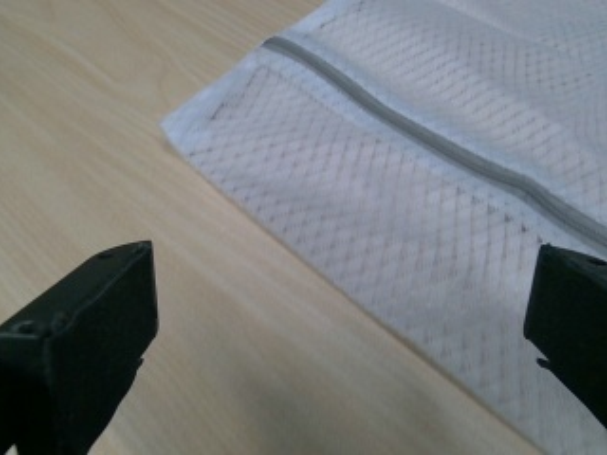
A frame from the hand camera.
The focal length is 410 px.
- How far is the point at (207, 285) from the point at (412, 287)?
A) 7.1 cm
B) 3.3 cm
- A
- So is the point at (386, 192) further from the camera than 35 cm, would you say?
A) Yes
B) No
- B
- Depth reading at the point at (412, 287)?
A) 14.4 cm
B) 31.0 cm
- A
- Distance of the point at (511, 374) from the lens?
A) 6.6 cm
B) 12.8 cm
- B
